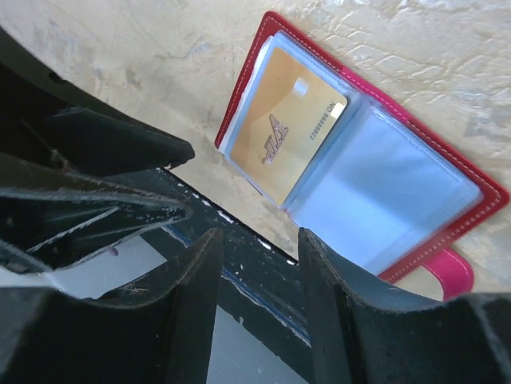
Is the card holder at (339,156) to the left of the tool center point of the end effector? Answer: no
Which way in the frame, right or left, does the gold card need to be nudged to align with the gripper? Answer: left
